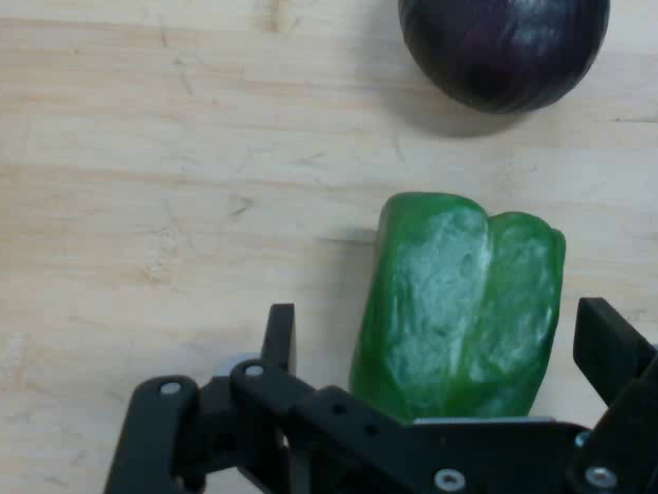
Input: Compute the depth of the spot at 150,255 in camera coordinates. I need it in inches.
Output: 10.6
Input: Please report the distance between the lens and the spot at 428,331. I need it in inches.
Output: 7.7
Input: Estimate, in the real 3D scene, the distance from the spot at 428,331 to the spot at 368,343. I need it in inches.
Output: 0.8
Input: Looking at this photo, what's the depth of the spot at 537,22, in inches?
Output: 8.9
Input: I wonder if the spot at 368,343 is further away from the camera than the spot at 549,177. Yes or no?
Output: No
Input: What is the distance between the camera and the spot at 81,185, in inches?
Output: 11.0
Input: Is the spot at 645,134 more distant from the camera than 5 inches? Yes or no?
Output: Yes
